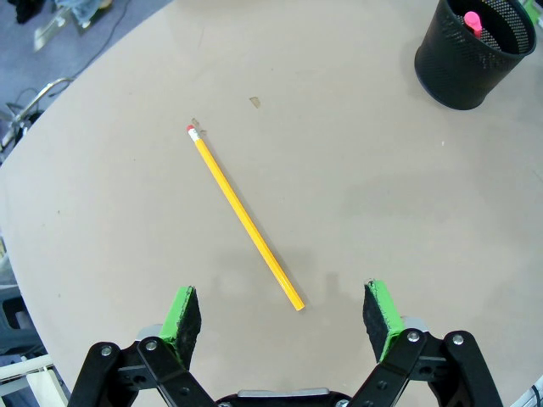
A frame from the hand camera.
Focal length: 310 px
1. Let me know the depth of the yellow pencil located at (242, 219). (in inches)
9.8 in.
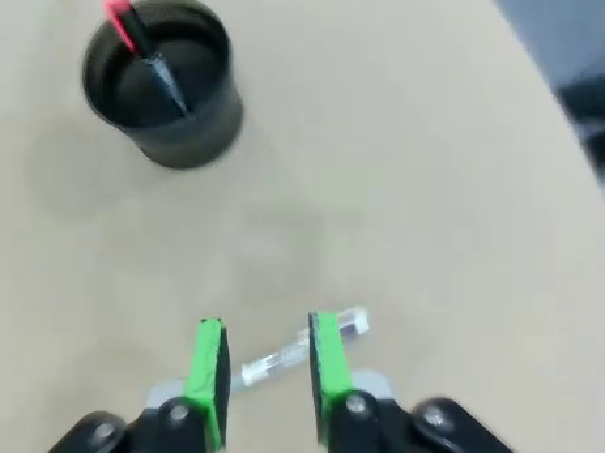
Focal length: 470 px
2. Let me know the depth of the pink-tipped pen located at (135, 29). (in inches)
8.9 in.
